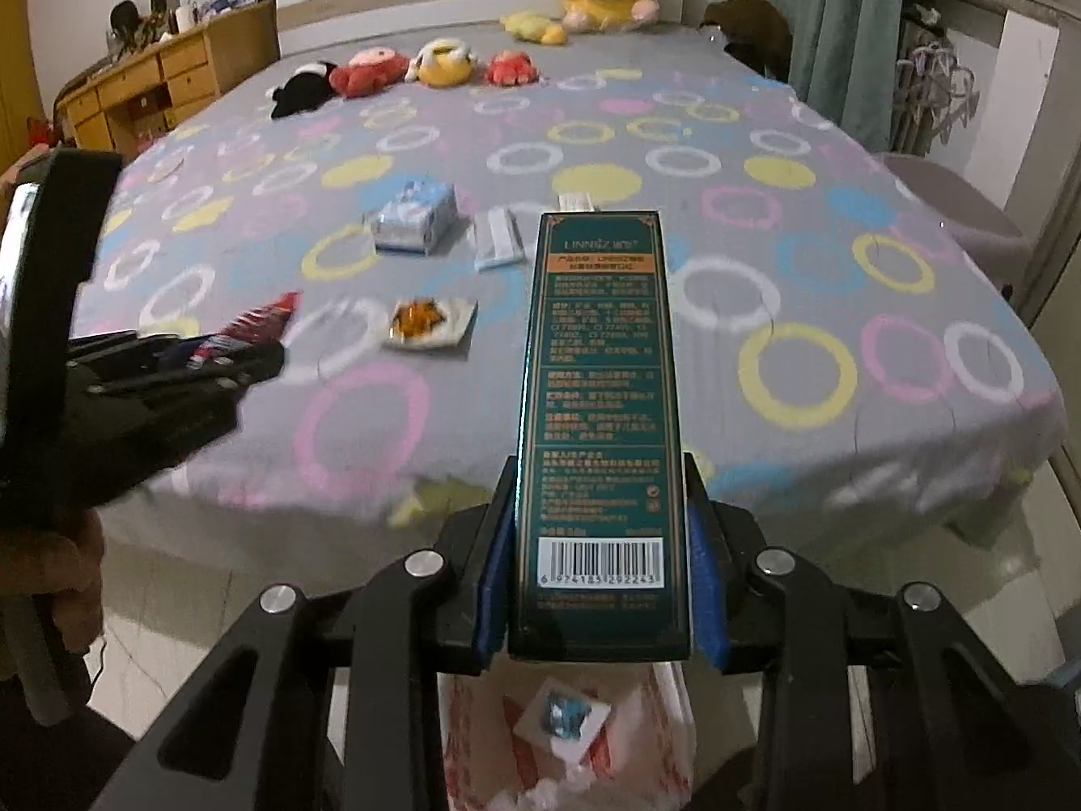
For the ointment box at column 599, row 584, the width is 1.3 inches.
